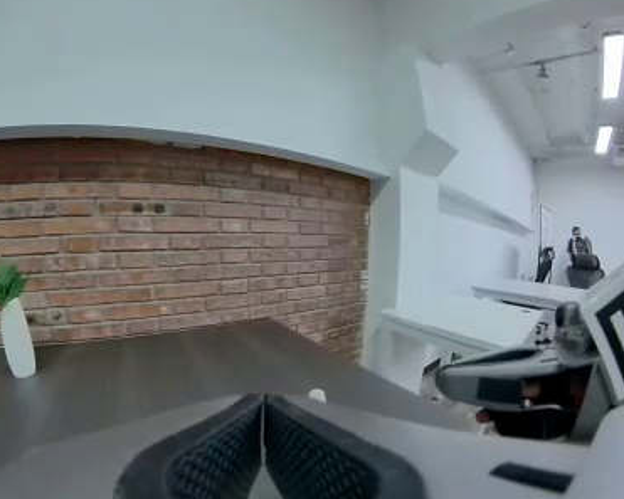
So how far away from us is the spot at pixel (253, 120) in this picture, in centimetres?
84.4 centimetres
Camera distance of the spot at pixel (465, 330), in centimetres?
95.4 centimetres
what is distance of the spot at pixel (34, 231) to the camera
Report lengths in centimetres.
50.7 centimetres
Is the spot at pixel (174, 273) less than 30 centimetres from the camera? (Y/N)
N
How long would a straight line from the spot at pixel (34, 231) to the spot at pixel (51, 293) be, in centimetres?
21.1 centimetres
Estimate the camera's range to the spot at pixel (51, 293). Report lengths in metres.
0.539 metres
